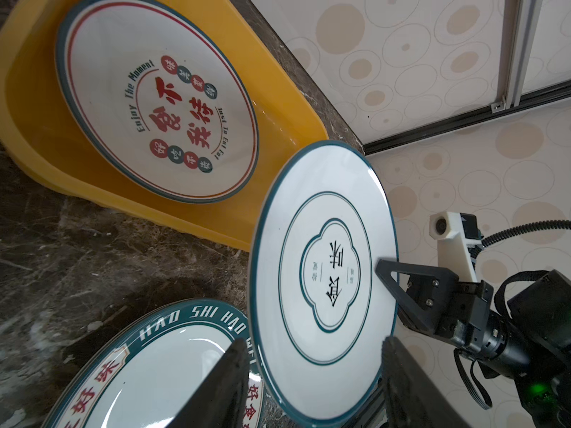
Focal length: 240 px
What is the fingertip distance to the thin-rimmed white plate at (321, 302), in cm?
The thin-rimmed white plate at (321, 302) is 9 centimeters away.
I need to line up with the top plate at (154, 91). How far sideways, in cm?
About 16 centimeters left, I think.
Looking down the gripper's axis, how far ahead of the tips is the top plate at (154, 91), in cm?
Close to 21 centimeters.
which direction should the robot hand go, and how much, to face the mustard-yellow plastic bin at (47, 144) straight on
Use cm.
Shift it 20 centimeters left and 5 centimeters up.
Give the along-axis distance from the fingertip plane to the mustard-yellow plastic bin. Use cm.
12 centimeters more.
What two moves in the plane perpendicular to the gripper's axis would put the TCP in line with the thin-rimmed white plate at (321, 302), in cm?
The in-plane displacement from the gripper axis to the thin-rimmed white plate at (321, 302) amounts to 1 centimeter right and 5 centimeters down.
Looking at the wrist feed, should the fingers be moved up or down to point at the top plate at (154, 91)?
Go up to aim at the top plate at (154, 91).
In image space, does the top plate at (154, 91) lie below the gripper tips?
No.
